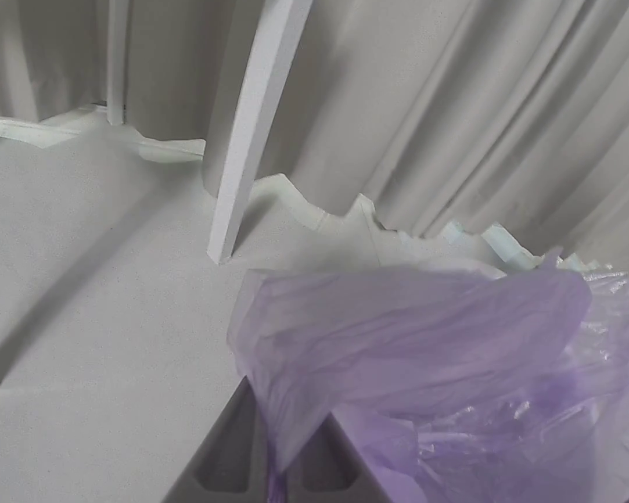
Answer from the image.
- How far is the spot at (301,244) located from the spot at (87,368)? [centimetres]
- roughly 35.3 cm
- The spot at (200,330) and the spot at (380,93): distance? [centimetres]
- Somewhere around 38.9 cm.
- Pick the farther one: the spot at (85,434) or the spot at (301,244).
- The spot at (301,244) is the more distant one.
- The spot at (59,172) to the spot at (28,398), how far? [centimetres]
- Looks like 35.9 cm.
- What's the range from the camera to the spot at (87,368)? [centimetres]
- Looks like 26.8 cm.
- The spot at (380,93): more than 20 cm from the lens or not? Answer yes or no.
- Yes.
